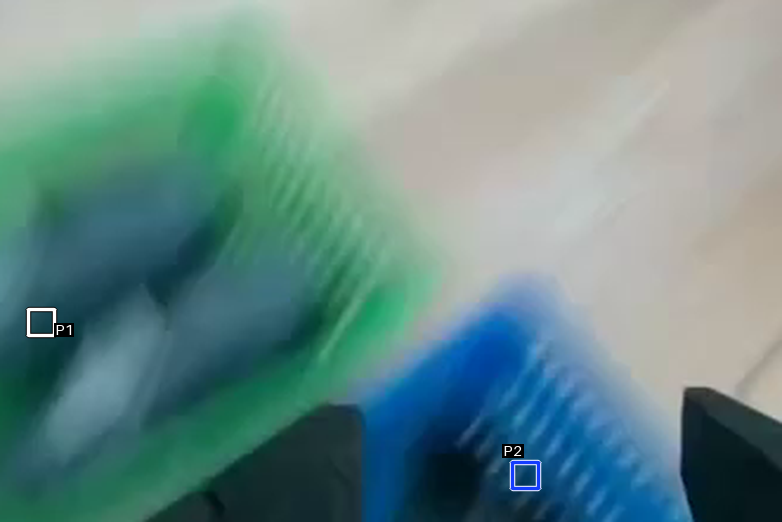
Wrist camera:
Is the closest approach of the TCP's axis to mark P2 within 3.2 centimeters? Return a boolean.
false
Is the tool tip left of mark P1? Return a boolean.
false
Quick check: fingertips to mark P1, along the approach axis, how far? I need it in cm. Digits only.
11.4
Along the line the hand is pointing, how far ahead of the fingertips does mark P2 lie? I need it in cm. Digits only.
9.3
